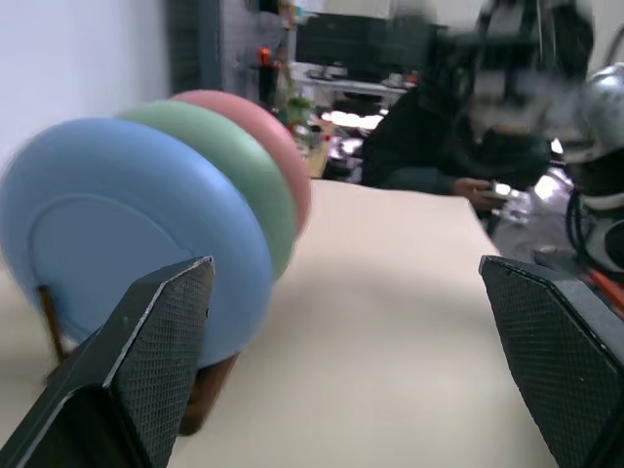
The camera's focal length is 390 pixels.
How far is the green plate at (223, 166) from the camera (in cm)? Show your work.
Physical size ≈ 14.4 cm
Edges: (161, 101), (294, 240)
Size in the image = √((294 − 161)² + (240 − 101)²) = 192 px
Distance from the camera = focal length × physical size ÷ size in the image = 390 × 14.4 ÷ 192 = 29.2 cm
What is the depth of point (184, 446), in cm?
26.0
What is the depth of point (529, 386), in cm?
7.8
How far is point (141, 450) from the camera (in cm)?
6.2
